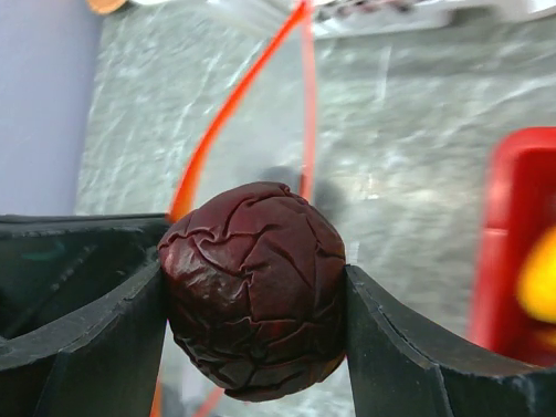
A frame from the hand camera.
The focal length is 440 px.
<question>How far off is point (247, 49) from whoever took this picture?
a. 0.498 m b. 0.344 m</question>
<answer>a</answer>
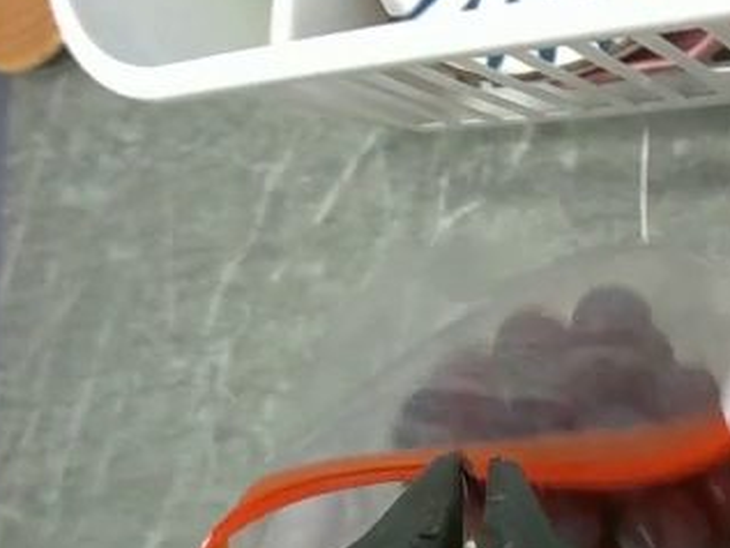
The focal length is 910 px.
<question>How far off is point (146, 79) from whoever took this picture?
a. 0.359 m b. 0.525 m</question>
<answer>a</answer>
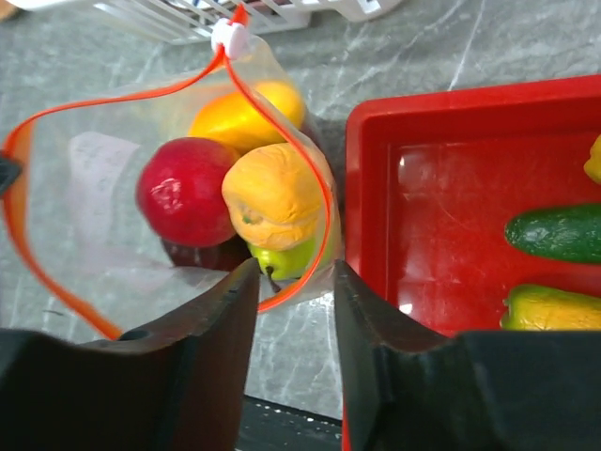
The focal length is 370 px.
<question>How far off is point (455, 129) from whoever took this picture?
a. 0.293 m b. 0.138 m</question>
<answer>a</answer>
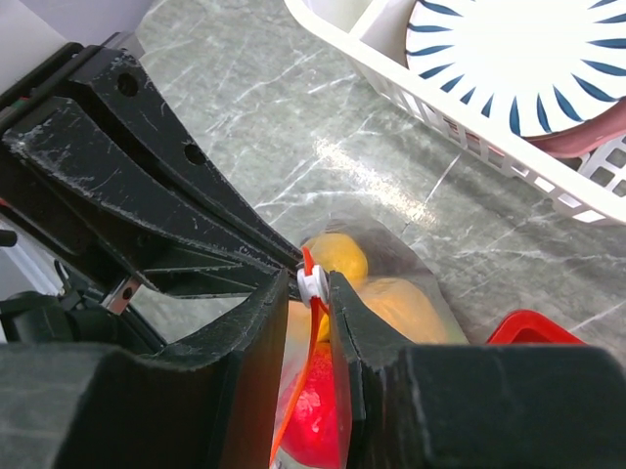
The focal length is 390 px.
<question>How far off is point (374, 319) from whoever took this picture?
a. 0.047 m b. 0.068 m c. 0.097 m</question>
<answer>c</answer>
